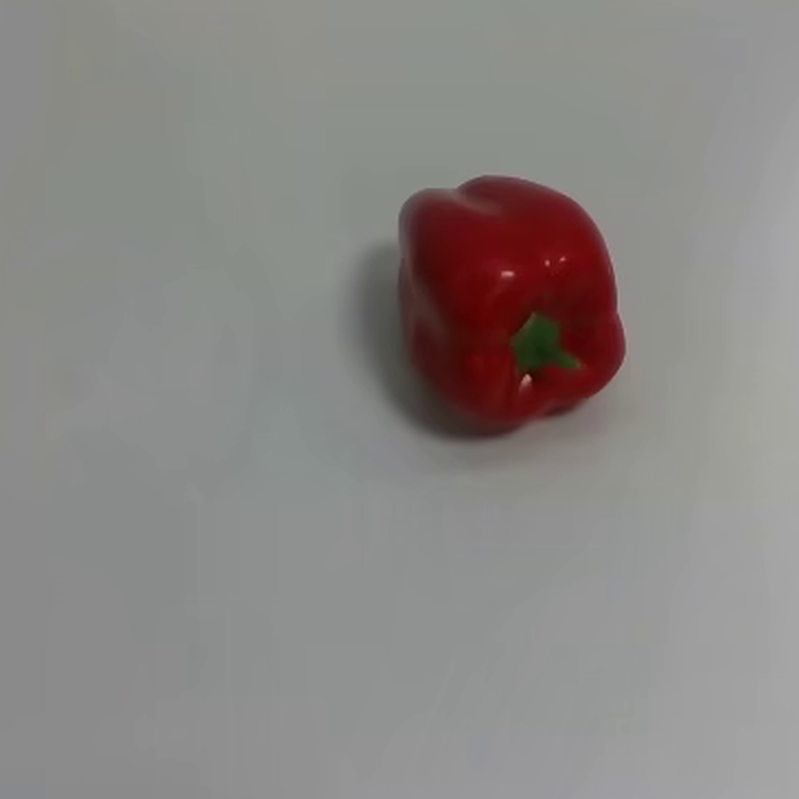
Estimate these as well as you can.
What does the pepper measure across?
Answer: 7.3 centimeters.
